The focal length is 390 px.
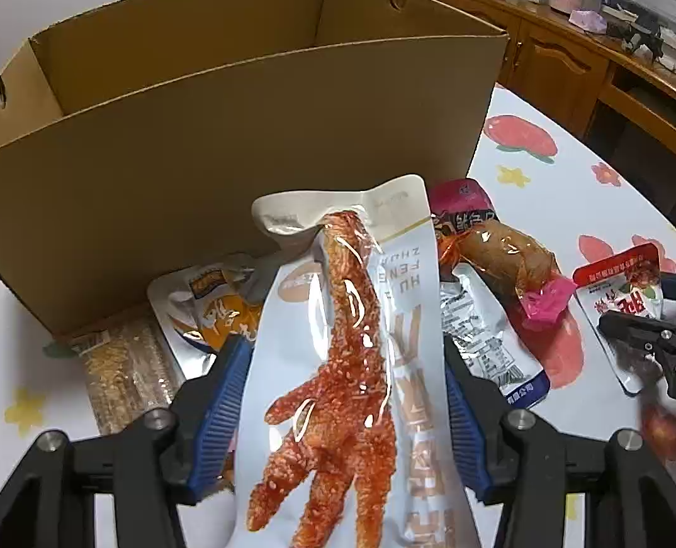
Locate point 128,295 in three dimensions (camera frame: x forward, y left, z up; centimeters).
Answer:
(19.5, 11.8, -1.4)

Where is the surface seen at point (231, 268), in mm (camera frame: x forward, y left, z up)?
(207, 59, 2)

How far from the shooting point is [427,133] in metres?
0.217

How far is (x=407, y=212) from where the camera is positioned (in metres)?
0.148

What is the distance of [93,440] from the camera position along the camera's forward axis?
0.233ft

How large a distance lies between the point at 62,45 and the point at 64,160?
23.9cm

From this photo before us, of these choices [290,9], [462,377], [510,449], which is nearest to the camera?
[510,449]

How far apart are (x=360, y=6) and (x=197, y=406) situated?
0.340 metres

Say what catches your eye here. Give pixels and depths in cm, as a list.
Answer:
- long white chicken-foot snack pouch [345, 393]: 10.9 cm
- open brown cardboard box [219, 128]: 14.8 cm

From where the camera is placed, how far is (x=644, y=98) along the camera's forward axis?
0.851 meters

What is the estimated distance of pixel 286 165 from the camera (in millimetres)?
184

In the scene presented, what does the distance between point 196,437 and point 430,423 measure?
6.3 cm

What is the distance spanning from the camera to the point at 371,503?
91mm

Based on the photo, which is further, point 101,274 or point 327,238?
point 101,274

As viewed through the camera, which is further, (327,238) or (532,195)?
(532,195)

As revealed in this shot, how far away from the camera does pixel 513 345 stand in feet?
0.620

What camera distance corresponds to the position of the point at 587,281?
216 millimetres

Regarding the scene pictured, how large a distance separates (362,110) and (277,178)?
2.13 inches
